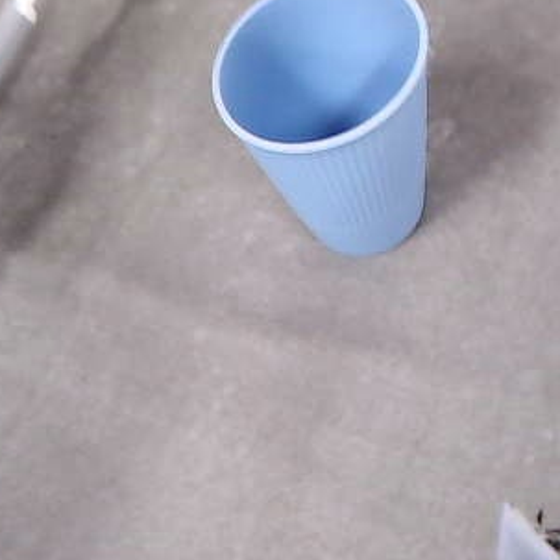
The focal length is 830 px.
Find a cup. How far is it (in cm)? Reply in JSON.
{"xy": [322, 69], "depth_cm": 36.5}
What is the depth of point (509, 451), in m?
0.343
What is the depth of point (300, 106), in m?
0.377
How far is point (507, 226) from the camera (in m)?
0.377
